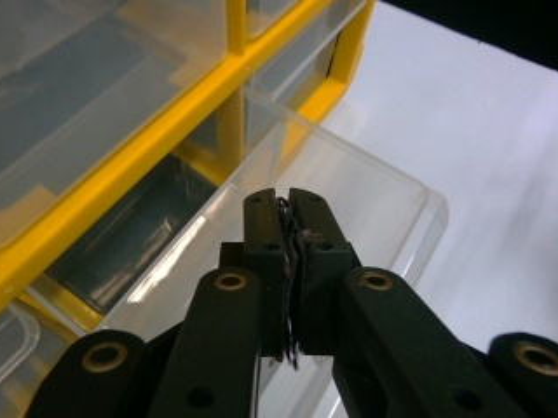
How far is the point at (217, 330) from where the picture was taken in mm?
61 millimeters

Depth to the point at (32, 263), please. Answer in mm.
110 millimeters

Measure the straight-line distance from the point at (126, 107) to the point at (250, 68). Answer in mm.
65 millimeters

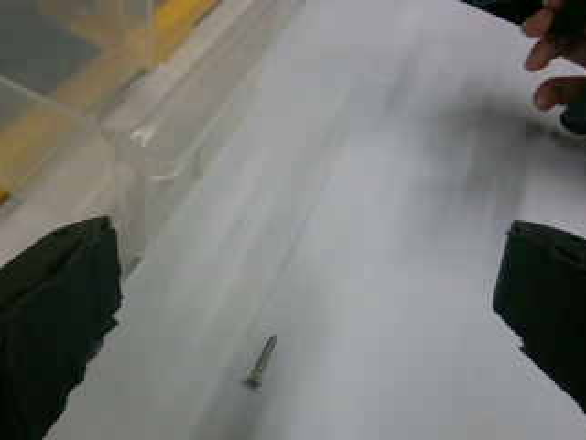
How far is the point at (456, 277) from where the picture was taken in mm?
232 millimeters

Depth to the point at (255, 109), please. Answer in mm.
264 millimeters

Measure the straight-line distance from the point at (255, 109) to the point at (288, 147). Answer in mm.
37 millimeters

